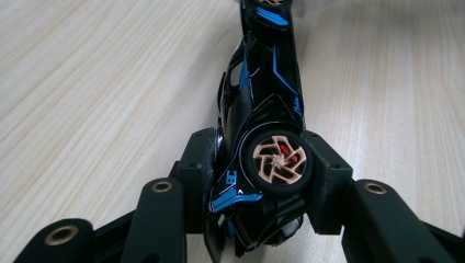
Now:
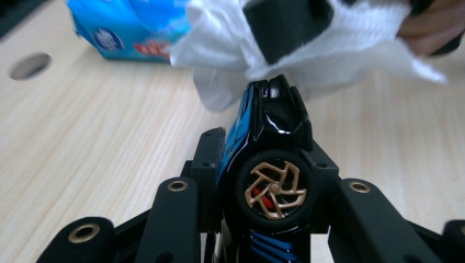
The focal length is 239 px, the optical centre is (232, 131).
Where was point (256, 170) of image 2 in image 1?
moved
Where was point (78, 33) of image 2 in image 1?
out of view
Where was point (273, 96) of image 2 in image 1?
moved
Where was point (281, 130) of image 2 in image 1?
moved
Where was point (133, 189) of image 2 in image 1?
[137, 68]
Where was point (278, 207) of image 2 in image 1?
moved
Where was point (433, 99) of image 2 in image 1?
[455, 24]
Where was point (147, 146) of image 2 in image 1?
[155, 35]
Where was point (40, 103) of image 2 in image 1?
out of view
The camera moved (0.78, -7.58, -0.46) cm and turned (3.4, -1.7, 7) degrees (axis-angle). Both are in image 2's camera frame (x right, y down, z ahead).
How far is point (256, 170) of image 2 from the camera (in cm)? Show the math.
Match in image 1: it moved, so can't triangulate
Depth ≈ 7.1 cm
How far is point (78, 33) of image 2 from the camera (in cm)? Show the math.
Match in image 1: out of view, so can't triangulate
Depth ≈ 26.4 cm
